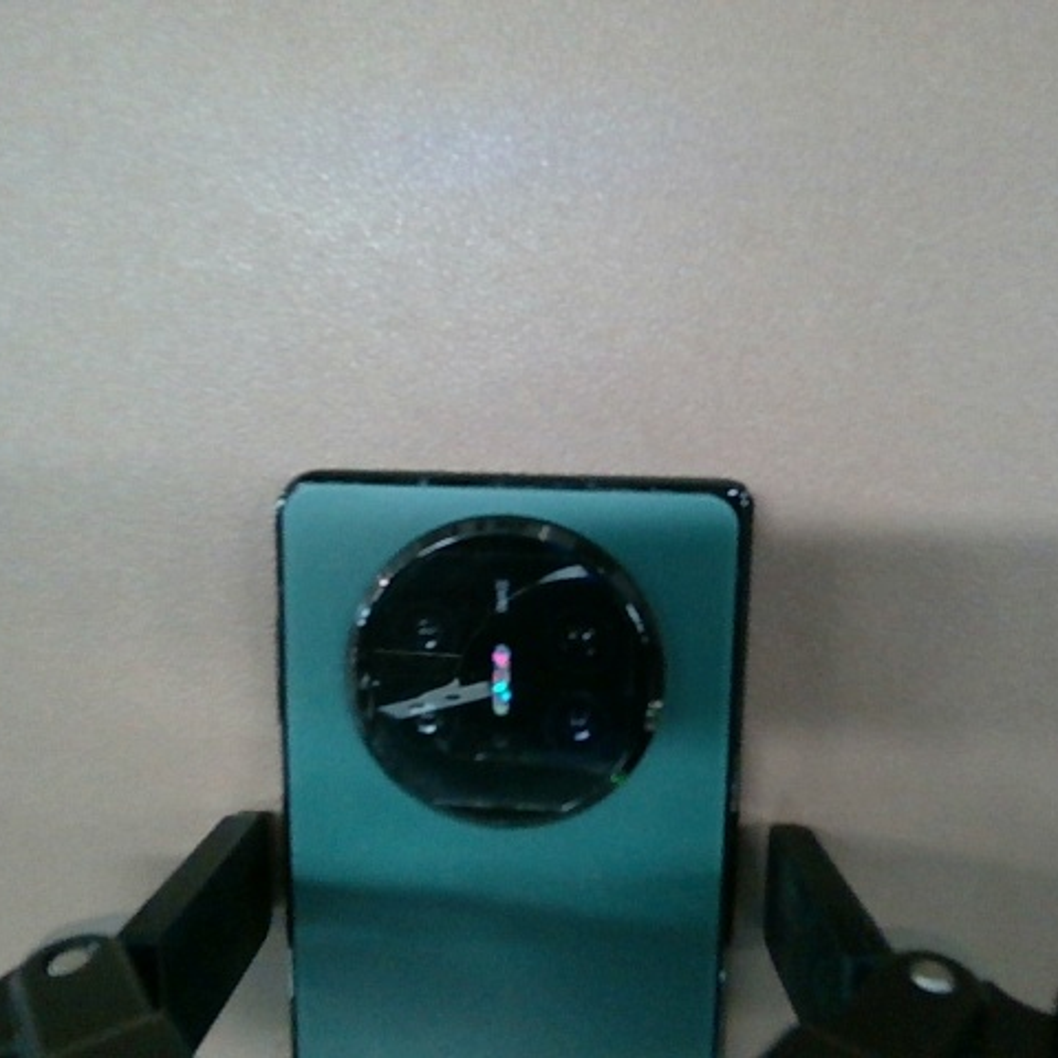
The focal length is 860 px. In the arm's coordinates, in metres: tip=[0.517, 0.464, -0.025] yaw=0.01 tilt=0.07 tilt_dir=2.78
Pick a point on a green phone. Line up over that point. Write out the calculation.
Green phone: at (505, 772)
Where the gripper would land: (524, 842)
Gap right in the image ≈ 0.002 m
Gap up in the image ≈ 0.027 m
Image right, in the arm's axes = (cos(yaw), sin(yaw)) = (cos(0.01), sin(0.01)) = (1.000, 0.010)
Image up, in the arm's axes = (-sin(yaw), cos(yaw)) = (-0.010, 1.000)
Move = gap right × image right + gap up × image up = 0.002 × (1.000, 0.010) + 0.027 × (-0.010, 1.000) = (0.002, 0.027) m
Target = tip + move = (0.517, 0.464) + (0.002, 0.027) = (0.519, 0.491) m
Distance to move = √(0.002² + 0.027²) = 0.027 m
Lined up already (within 0.02 m)? 0.027 ≥ 0.02, so no
